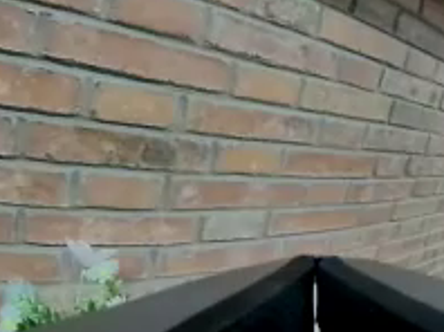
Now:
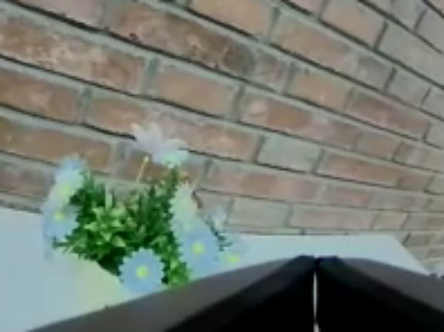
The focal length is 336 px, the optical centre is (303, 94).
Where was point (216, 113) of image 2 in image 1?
[149, 206]
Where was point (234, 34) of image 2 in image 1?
[147, 131]
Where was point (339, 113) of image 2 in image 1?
[276, 175]
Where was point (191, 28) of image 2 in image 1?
[103, 135]
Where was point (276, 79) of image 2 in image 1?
[201, 161]
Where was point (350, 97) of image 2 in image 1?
[284, 158]
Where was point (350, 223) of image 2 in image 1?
hidden
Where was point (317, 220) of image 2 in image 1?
hidden
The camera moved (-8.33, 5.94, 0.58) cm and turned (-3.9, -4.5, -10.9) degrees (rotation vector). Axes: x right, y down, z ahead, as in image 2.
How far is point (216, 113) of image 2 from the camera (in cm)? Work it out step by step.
Same point in image 1: (149, 206)
Lens distortion: too large to triangulate
Depth ~ 44.6 cm
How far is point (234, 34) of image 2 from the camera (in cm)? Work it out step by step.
Same point in image 1: (147, 131)
Lens distortion: too large to triangulate
Depth ~ 41.6 cm
